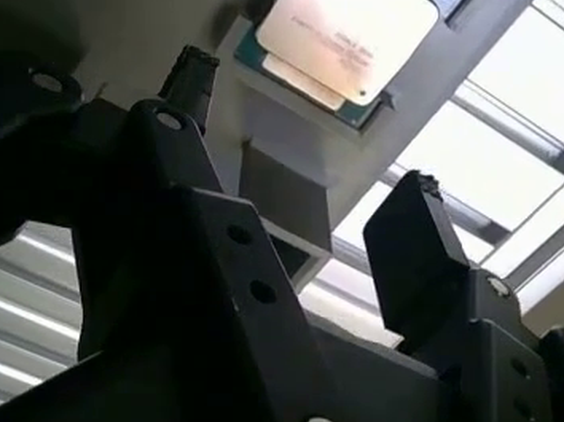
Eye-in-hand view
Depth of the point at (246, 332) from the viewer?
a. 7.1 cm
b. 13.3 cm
a
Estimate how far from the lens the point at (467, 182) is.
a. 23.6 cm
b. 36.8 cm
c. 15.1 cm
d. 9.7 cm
a
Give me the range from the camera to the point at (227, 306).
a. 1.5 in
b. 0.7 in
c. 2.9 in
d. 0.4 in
c
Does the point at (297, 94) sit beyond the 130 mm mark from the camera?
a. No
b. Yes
b
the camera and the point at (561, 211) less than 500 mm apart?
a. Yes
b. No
a
